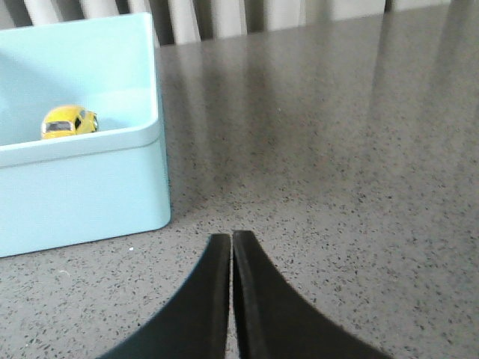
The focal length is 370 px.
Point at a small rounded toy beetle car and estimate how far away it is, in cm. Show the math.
Position in the image: (69, 120)
Opposite edges: (42, 124), (96, 116)
Apparent size = sqrt((96 - 42)**2 + (124 - 116)**2) = 55 px
Actual size ~ 6.4 cm
Distance = focal length * actual size / apparent size = 370 * 6.4 / 55 = 43.1 cm
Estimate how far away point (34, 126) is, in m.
0.47
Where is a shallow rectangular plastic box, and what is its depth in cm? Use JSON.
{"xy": [72, 190], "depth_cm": 26.1}
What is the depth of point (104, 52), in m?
0.51
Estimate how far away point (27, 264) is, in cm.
28.8
